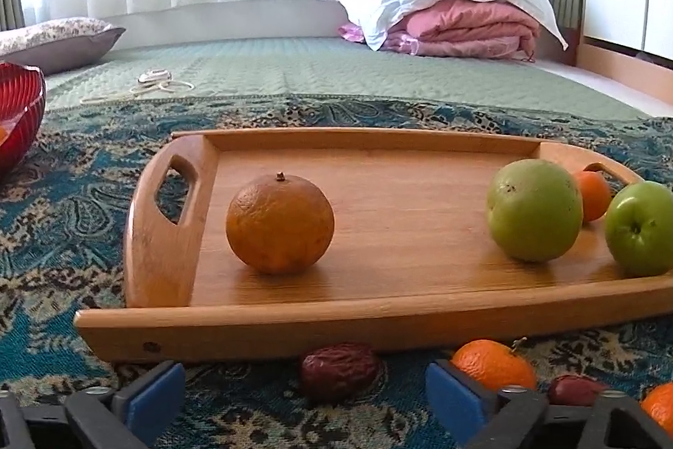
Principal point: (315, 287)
- The camera defines the axes x right, y down, z forward. What's the position of the small tangerine relative to it in meters?
= (0.198, -0.043, 0.271)
- Please provide the camera-relative position of the dark red date as an (x, y, z) triple in meters, using the convention x right, y down, z forward.
= (0.011, 0.042, 0.163)
